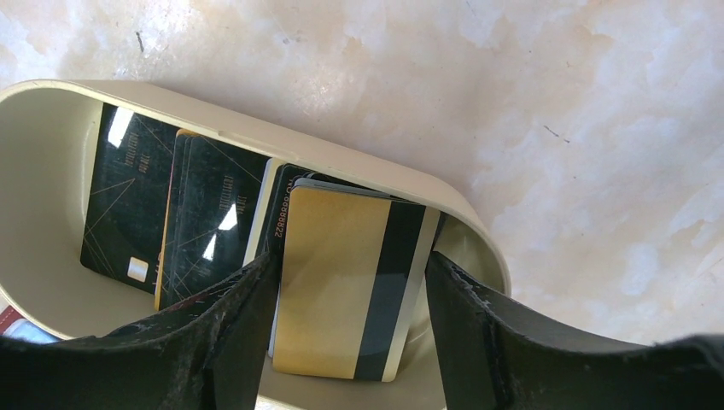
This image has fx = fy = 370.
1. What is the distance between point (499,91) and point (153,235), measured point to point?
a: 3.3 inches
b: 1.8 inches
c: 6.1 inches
c
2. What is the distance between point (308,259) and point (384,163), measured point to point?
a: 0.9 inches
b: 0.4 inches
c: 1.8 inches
c
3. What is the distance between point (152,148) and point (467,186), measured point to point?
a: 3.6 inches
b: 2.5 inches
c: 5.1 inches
c
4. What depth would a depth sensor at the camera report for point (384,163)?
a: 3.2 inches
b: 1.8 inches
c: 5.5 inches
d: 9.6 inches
c
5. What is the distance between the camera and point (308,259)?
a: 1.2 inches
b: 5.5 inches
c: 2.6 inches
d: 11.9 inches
b
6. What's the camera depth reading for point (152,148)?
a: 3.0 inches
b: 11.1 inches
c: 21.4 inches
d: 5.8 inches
d
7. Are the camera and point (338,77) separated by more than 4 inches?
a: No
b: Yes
b
